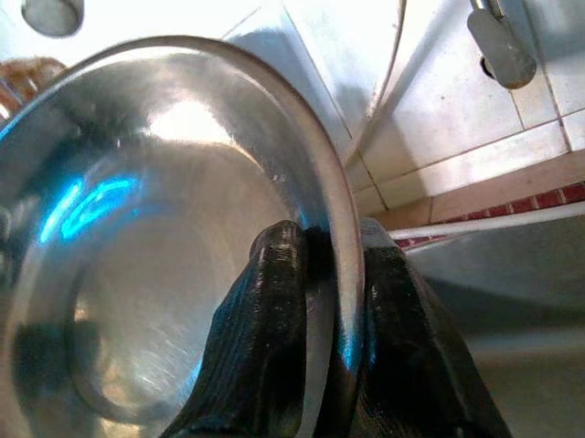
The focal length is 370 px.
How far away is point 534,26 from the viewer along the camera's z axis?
1.018 feet

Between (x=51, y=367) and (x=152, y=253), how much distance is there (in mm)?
65

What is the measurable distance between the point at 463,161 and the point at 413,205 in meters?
0.07

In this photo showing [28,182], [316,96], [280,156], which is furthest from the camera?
[316,96]

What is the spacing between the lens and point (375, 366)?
0.197 ft

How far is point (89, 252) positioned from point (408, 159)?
34.1 centimetres

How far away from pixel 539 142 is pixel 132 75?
14.57 inches

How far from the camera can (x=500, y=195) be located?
349mm

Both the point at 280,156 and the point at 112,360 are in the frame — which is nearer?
the point at 280,156

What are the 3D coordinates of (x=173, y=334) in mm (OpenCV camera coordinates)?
(-43, 43, 132)

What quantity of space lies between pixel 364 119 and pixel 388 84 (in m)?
0.04

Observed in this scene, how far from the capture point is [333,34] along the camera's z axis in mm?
376

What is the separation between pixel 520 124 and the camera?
1.148ft

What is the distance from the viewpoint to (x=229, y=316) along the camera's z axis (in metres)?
0.07

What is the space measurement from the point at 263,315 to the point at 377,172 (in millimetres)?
389

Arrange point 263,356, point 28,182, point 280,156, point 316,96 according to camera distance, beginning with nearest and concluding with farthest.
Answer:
point 263,356, point 280,156, point 28,182, point 316,96

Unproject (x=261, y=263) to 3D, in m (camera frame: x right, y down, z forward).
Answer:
(-0.006, 0.010, 0.074)

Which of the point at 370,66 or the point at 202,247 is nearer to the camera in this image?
the point at 202,247

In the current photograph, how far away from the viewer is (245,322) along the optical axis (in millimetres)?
62

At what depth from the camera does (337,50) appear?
38.2 cm

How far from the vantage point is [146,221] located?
15.1 centimetres

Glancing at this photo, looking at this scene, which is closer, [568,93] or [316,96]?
[568,93]

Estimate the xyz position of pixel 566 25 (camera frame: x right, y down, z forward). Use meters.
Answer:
(0.228, -0.158, 0.303)
